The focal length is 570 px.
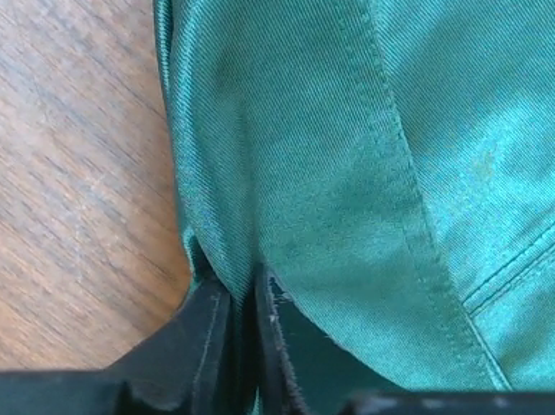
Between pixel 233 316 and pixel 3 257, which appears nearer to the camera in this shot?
pixel 233 316

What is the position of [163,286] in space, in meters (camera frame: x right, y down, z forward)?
(-0.032, 0.022, 0.155)

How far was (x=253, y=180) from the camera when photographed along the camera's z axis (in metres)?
0.142

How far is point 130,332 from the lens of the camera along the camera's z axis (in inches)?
6.21

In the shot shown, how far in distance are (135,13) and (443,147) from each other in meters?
0.083

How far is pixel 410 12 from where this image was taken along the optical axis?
13.5cm

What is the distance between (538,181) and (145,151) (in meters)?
0.106

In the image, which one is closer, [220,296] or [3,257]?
[220,296]

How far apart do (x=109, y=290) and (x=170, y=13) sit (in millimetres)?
75

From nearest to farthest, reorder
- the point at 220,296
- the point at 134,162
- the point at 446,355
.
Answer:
1. the point at 220,296
2. the point at 134,162
3. the point at 446,355

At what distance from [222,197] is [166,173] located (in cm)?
2.1

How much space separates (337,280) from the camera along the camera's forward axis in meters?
0.157

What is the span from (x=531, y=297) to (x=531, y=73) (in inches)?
2.55

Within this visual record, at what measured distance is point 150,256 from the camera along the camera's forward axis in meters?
0.152

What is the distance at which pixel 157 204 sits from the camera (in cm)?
14.7

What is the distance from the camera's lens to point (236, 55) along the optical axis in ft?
0.440

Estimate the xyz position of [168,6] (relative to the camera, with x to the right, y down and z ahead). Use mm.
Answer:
(-26, -47, 132)

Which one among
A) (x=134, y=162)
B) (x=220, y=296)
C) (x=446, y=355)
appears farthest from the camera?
(x=446, y=355)

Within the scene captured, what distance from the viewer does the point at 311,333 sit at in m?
0.099

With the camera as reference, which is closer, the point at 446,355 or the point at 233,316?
the point at 233,316

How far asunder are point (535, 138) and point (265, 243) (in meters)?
0.077

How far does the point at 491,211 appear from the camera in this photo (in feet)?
0.514

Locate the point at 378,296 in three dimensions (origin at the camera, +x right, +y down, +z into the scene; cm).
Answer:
(2.8, 2.5, 15.9)
